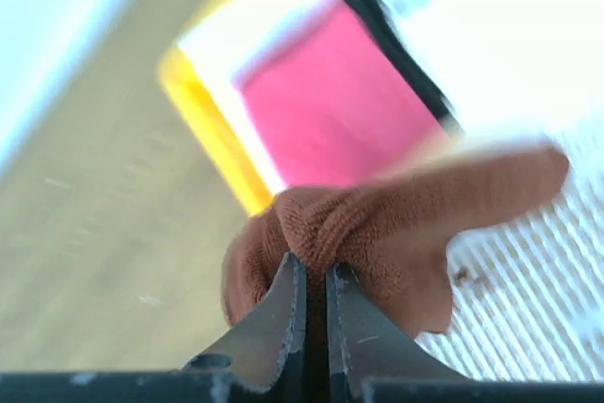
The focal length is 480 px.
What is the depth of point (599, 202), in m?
0.348
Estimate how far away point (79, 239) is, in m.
0.598
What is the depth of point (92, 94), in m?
0.602
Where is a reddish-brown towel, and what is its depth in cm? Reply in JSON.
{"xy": [321, 233], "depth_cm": 13.4}
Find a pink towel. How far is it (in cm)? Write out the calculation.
Position in the image: (339, 116)
Edges: (271, 156), (390, 65)
Span in pixels = √((390 - 271)² + (156 - 65)²) = 150 px
Real span ≈ 12.2 cm
Depth = focal length · real span / span in pixels = 480 · 12.2 / 150 = 39.0 cm
